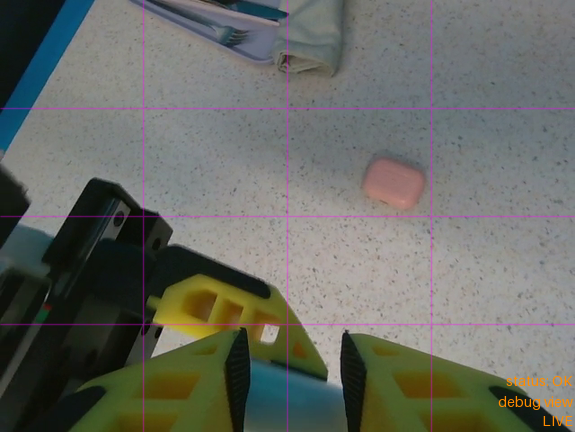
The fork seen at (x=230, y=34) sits 46.9 cm from the camera.
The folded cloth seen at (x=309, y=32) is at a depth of 41.4 cm.
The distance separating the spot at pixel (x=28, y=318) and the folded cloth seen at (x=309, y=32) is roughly 41.1 cm.
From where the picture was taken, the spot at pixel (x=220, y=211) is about 42.4 cm away.
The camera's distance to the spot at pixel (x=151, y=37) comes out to 51.9 cm.
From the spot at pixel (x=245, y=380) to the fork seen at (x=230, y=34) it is 48.1 cm.
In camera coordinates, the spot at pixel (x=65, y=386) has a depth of 10.6 cm.
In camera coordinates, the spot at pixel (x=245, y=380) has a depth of 9.1 cm.
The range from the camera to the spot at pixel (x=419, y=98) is 38.9 cm.
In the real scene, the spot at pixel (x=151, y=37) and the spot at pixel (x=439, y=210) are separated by 47.2 cm, point to point.
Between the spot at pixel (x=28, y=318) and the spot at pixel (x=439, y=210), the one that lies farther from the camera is the spot at pixel (x=439, y=210).
